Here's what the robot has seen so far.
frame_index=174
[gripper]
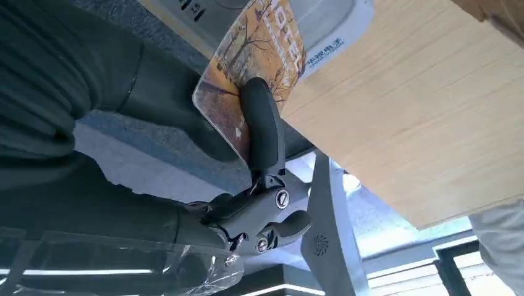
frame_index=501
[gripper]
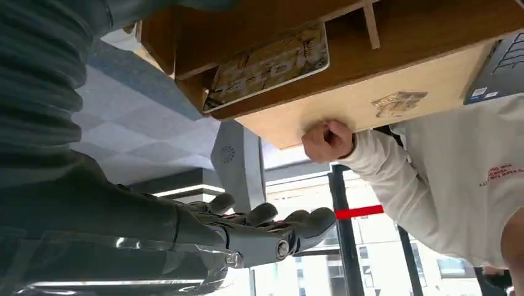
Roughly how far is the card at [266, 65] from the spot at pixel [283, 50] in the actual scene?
They're about 0.010m apart.

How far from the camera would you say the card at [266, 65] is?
Approximately 0.113m.

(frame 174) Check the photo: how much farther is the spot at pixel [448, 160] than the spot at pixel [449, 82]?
Close to 0.096m.

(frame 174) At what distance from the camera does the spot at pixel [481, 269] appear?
Maybe 3.120m.

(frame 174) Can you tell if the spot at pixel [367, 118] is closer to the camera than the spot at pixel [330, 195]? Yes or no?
Yes.

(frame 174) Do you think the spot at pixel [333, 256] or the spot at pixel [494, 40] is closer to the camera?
Pretty sure it's the spot at pixel [494, 40].

